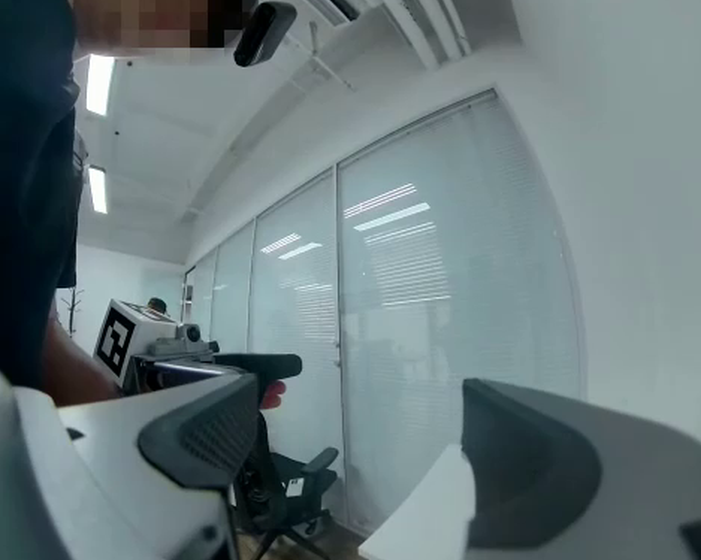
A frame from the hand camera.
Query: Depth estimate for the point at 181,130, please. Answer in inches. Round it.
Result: It's roughly 102in from the lens.
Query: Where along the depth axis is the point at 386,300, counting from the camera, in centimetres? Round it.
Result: 117cm.
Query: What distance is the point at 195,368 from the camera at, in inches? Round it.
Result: It's about 6in away.
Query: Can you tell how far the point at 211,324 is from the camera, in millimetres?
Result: The point at 211,324 sits about 2845mm away.
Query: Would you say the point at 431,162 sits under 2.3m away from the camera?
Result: yes
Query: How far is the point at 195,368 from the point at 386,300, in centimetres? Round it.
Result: roughly 106cm
